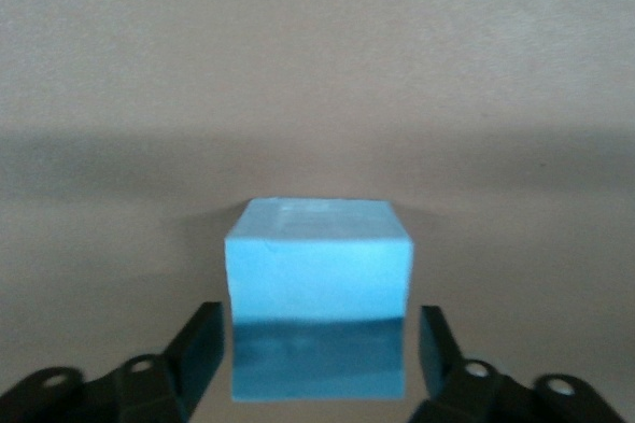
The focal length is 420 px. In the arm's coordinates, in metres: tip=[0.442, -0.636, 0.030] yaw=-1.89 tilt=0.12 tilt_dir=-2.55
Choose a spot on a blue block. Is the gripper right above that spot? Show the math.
Blue block: pixel (319, 271)
Where the gripper would land: (321, 336)
Offset right in the picture ~ 0.000 m
Offset up in the picture ~ 0.035 m
Picture right, in the arm's axes = (cos(yaw), sin(yaw)) = (cos(-1.89), sin(-1.89)) = (-0.314, -0.949)
Picture up, in the arm's axes = (-sin(yaw), cos(yaw)) = (0.949, -0.314)
Move = offset right * picture right + offset up * picture up = 0.000 * (-0.314, -0.949) + 0.035 * (0.949, -0.314) = (0.033, -0.011) m
New position = tip + move = (0.442, -0.636) + (0.033, -0.011) = (0.475, -0.647) m
Length of the move = sqrt(0.033**2 + (-0.011)**2) = 0.035 m
Lined up (within 0.02 m)? 0.035 >= 0.02, so no
